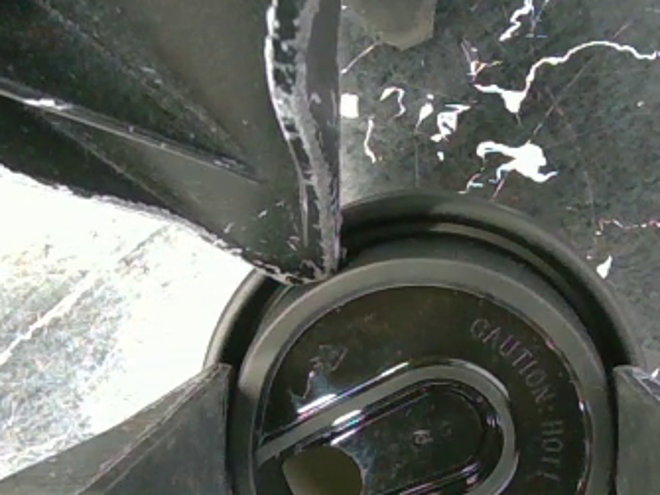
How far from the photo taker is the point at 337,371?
139mm

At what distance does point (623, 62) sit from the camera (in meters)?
0.221

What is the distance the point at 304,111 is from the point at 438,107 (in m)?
0.148

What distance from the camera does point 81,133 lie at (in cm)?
11.7

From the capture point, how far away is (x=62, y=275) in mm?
257

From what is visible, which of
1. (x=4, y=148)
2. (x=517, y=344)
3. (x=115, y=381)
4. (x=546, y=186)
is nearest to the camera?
(x=4, y=148)

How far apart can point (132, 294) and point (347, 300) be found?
136 mm

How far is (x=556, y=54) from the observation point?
0.223 m

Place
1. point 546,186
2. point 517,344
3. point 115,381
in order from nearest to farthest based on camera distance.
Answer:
point 517,344 < point 546,186 < point 115,381

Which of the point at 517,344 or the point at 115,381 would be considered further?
the point at 115,381

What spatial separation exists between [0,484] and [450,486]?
0.075 meters

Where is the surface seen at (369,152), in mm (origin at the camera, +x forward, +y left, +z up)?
(236, -12, 29)

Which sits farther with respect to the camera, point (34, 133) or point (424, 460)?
point (424, 460)

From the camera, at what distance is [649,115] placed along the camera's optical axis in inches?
8.70

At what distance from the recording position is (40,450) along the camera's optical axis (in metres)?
0.267

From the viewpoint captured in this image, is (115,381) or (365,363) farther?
(115,381)

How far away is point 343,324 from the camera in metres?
0.138

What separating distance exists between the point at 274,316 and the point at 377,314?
0.71 inches

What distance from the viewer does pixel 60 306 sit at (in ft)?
0.848

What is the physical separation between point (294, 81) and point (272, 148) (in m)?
0.024

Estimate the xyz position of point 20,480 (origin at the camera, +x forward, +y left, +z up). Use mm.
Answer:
(95, 36, -28)

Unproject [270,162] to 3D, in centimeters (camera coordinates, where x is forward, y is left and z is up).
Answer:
(11.0, 0.8, 1.2)

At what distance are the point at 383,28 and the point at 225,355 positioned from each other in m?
0.081
